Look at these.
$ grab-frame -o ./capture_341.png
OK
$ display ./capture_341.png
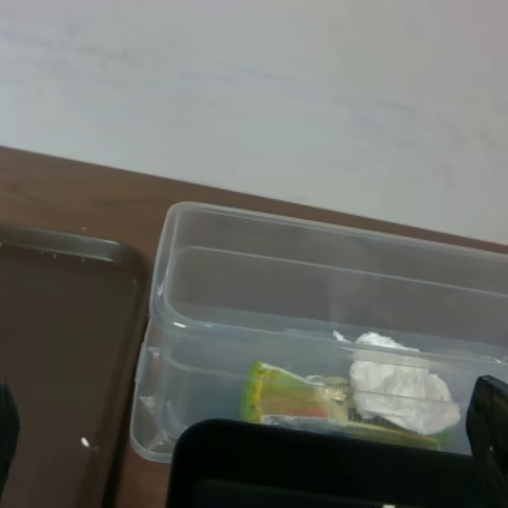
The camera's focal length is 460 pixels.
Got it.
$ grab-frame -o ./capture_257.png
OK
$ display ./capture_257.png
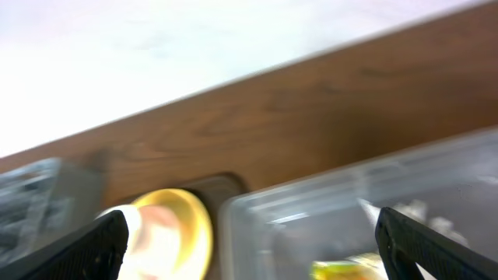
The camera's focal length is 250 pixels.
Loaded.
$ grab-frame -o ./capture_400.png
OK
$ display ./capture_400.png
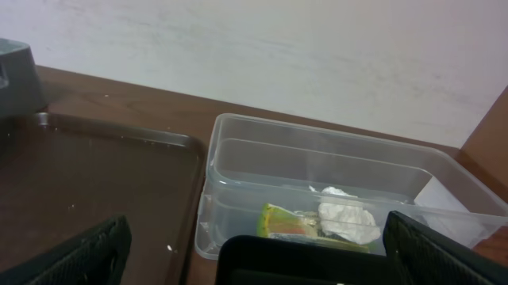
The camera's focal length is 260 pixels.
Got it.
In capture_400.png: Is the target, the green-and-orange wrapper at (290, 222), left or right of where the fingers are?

right

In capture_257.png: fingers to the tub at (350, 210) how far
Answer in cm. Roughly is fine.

26

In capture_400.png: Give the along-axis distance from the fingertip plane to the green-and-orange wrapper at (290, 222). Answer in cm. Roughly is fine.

15

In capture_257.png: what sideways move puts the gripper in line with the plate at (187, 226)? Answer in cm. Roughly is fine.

left by 9

